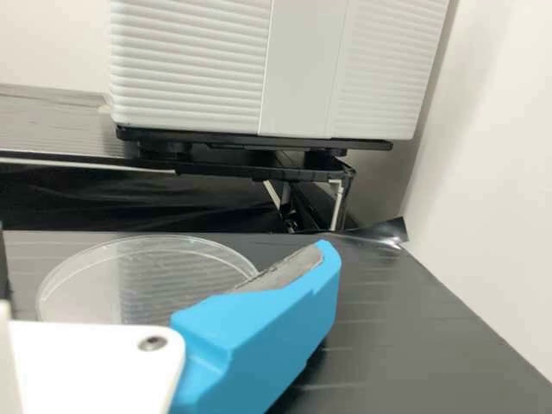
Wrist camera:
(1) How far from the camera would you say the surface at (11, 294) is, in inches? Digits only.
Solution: 6.8
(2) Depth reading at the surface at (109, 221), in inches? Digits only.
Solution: 25.7
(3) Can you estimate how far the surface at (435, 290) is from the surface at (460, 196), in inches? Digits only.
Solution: 9.4
